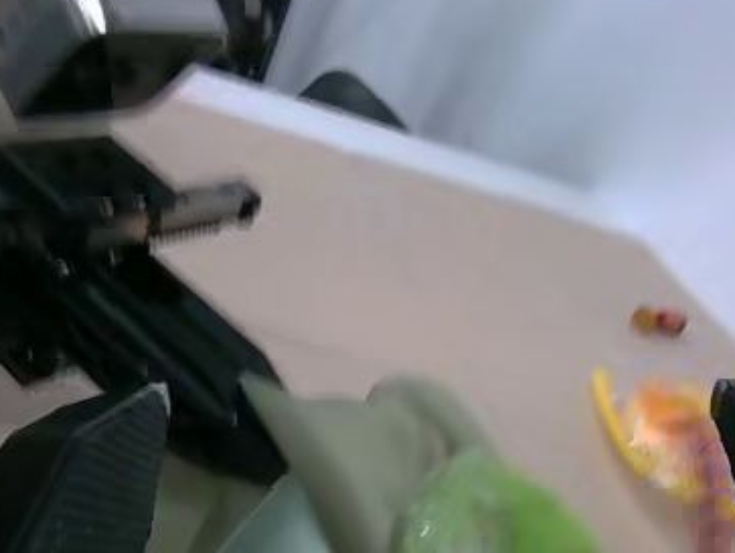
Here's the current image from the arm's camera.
is the surface at (148,343) further away than 10 cm from cam
Return a boolean.
Answer: true
is the surface at (96,159) further away than 40 cm from cam
Return a boolean.
Answer: false
is the surface at (96,229) further away than 9.3 cm from cam
Return a boolean.
Answer: true
is the surface at (616,434) further away than 100 cm from cam
Return a boolean.
Answer: false
is the surface at (110,523) further away than 20 cm from cam
Return a boolean.
Answer: false
is the surface at (622,333) further away than 40 cm from cam
Return a boolean.
Answer: true
How far do you reckon the surface at (110,523) is from the surface at (616,434), in cm? No need to be exact.
Answer: My estimate is 44 cm.
